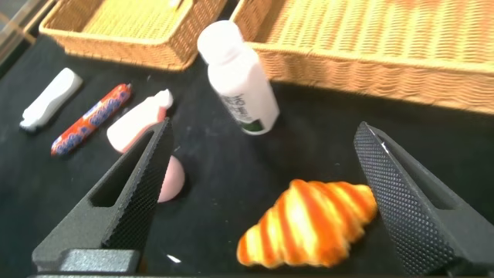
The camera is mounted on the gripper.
the croissant distance from lens (millimetres) ... 225
width (the bottle located at 239,81) (millimetres) ... 54
direct distance the croissant located at 304,232–the bottle located at 239,81 (millimetres) ... 154
